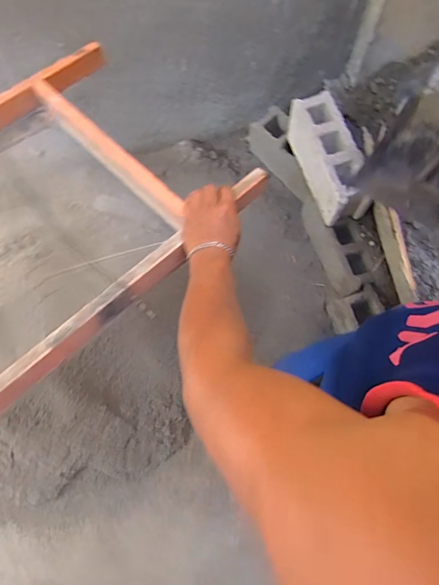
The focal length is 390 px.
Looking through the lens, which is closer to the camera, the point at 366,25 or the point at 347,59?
the point at 366,25

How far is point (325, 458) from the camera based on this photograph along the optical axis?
0.582 ft

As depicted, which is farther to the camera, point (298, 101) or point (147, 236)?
point (147, 236)

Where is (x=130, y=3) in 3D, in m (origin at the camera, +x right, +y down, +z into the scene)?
(-0.250, -0.812, 1.081)

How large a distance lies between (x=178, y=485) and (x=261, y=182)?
111.6 centimetres

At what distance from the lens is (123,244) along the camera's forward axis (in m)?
1.42

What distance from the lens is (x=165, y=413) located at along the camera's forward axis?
1.23 meters

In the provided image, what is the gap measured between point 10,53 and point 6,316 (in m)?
0.75

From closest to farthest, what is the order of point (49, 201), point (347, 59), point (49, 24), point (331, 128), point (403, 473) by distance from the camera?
point (403, 473) < point (49, 24) < point (331, 128) < point (347, 59) < point (49, 201)

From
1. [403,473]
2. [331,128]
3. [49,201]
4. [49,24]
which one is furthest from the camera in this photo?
[49,201]

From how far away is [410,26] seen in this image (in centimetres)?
131.4

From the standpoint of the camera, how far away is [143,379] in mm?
1185

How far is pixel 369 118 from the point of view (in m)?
1.49

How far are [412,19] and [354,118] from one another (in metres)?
0.34

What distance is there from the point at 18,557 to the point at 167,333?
2.898 ft

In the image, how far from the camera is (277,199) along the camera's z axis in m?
1.61

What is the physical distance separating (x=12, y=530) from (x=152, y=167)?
142.4cm

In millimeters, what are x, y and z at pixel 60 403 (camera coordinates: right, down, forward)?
(-455, 317, 1101)

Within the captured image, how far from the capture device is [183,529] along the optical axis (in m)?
1.29

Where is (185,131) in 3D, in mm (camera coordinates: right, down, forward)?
(-139, -659, 1575)

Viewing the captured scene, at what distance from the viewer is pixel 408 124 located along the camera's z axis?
2.266 feet

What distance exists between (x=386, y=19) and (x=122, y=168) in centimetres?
116.3

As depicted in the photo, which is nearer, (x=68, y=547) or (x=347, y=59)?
(x=68, y=547)
